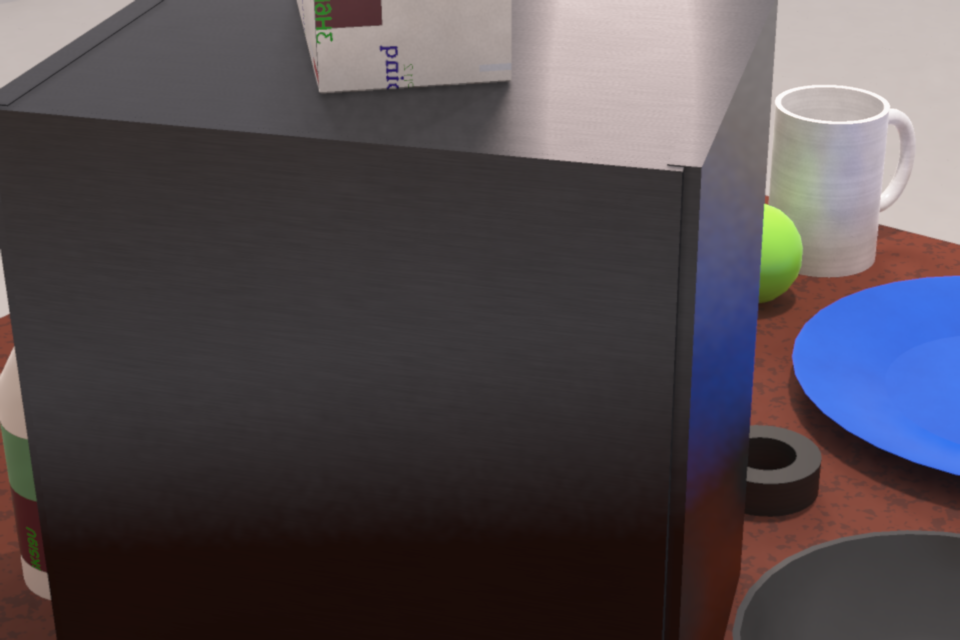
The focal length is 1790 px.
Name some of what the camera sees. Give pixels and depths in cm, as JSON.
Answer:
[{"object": "mug", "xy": [836, 172], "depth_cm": 108.0}]

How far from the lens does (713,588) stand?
0.715m

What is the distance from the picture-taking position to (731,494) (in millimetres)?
744

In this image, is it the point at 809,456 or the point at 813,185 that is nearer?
the point at 809,456

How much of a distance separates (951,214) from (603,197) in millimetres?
2763

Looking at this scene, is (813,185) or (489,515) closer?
(489,515)

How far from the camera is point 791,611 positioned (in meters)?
0.753

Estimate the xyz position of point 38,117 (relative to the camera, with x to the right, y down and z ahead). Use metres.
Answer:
(-0.146, -0.067, 0.592)

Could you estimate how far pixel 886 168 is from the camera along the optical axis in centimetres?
338.7

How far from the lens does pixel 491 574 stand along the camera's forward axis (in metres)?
0.624

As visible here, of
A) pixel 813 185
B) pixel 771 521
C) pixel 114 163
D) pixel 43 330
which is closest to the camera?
pixel 114 163

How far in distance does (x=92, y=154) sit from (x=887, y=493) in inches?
18.32

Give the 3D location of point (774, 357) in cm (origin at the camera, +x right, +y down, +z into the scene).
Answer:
(16.8, 2.1, 101.7)

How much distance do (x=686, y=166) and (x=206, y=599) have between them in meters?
0.254

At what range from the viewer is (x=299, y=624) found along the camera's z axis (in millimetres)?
658

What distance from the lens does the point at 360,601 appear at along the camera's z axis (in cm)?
64.5

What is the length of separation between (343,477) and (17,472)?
0.752 feet

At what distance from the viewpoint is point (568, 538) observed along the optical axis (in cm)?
60.9
